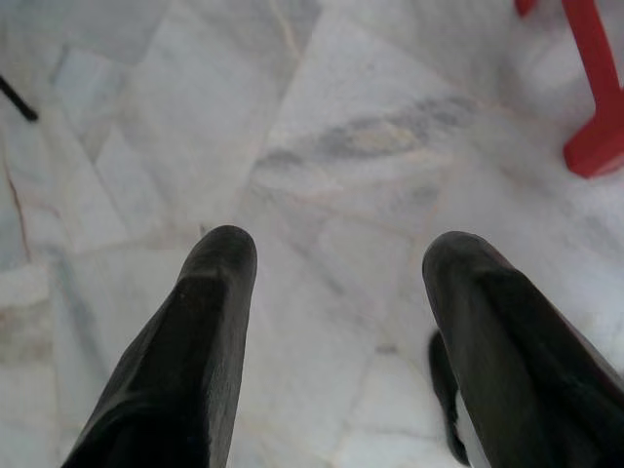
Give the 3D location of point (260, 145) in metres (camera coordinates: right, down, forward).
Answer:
(-0.099, -0.165, 0.731)

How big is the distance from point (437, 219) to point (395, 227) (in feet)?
0.224

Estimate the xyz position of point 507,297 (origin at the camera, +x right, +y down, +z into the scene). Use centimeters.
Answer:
(3.3, 1.1, 6.8)

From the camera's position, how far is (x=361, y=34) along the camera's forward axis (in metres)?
0.721

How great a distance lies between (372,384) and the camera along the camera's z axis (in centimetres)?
63.0

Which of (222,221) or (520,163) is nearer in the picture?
(520,163)

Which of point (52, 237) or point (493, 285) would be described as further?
point (52, 237)

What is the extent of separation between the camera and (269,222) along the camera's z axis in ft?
2.303

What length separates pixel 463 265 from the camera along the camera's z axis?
0.084 m

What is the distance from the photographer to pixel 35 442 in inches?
30.71

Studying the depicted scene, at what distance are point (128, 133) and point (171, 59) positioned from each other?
6.97 inches

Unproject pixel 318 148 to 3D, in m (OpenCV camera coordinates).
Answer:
(0.006, -0.153, 0.705)

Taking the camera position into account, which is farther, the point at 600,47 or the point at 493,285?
the point at 600,47

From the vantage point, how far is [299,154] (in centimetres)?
71.0

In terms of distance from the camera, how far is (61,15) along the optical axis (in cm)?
88.0

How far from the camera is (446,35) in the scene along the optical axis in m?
0.691

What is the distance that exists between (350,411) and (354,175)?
0.387 metres

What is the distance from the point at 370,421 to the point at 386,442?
37 millimetres

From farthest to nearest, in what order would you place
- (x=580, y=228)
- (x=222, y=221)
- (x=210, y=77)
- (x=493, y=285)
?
(x=210, y=77) → (x=222, y=221) → (x=580, y=228) → (x=493, y=285)

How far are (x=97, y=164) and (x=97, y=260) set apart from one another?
0.661ft

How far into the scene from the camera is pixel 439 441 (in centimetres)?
60.0

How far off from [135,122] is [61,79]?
0.212 m

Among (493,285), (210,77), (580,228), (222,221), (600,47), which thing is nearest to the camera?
(493,285)
